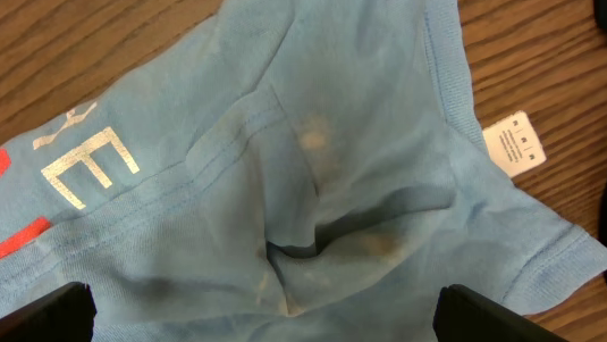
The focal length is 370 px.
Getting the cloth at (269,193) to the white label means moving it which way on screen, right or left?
right
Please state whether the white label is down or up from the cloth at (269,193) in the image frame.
up
